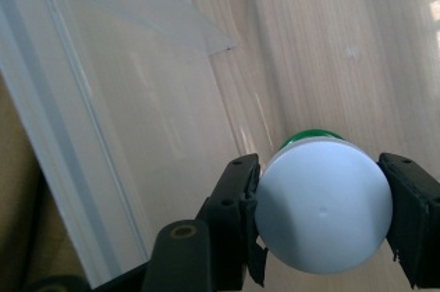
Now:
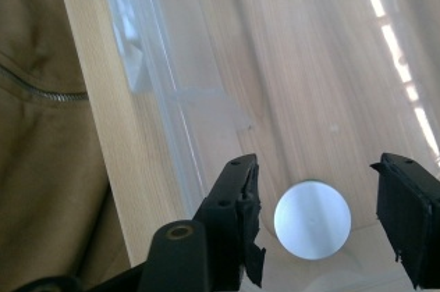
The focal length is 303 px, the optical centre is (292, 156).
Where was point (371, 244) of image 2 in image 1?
hidden
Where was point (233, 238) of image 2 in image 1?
on the gripper
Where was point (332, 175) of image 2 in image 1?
[345, 121]
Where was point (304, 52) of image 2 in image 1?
out of view
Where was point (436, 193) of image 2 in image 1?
on the gripper
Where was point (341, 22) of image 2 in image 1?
out of view
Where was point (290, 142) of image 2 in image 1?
[287, 72]
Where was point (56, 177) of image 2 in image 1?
out of view
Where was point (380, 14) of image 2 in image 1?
out of view
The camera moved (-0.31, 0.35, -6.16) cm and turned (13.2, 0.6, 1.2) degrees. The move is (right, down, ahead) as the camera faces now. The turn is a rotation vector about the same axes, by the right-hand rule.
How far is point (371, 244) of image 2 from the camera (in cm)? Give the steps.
Same point in image 1: hidden, so can't triangulate
Depth ≈ 20.8 cm
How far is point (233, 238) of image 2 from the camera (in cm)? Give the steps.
Same point in image 1: it moves with the camera, so can't triangulate
Depth ≈ 7.2 cm
